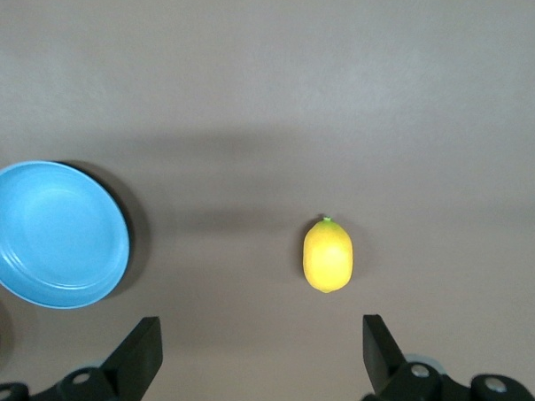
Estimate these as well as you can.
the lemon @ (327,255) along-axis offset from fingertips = 217 mm.
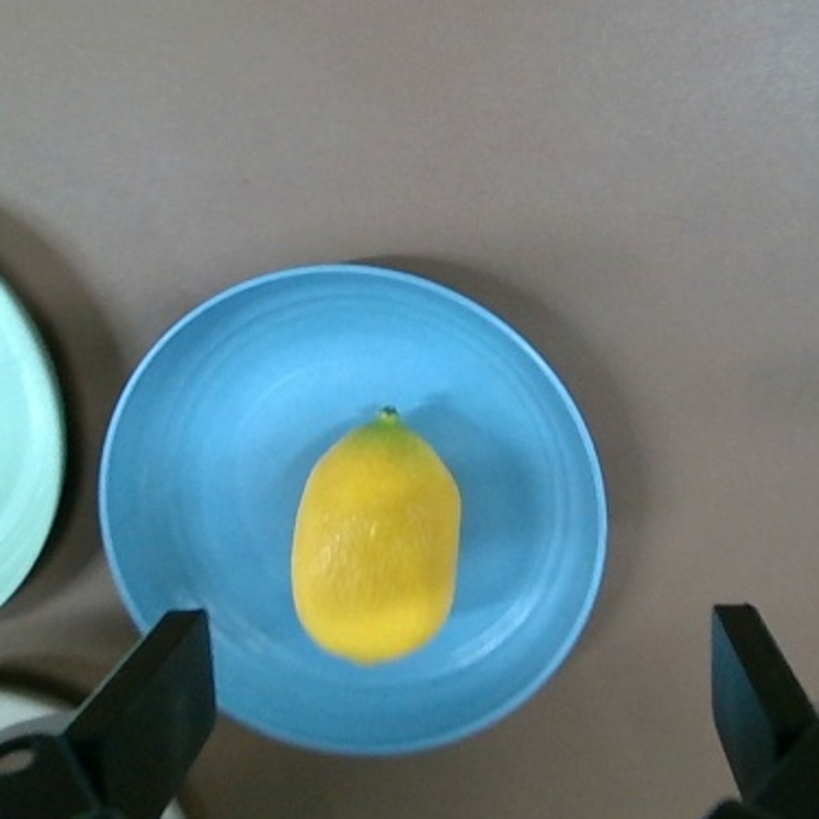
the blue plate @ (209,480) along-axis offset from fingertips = 174 mm.
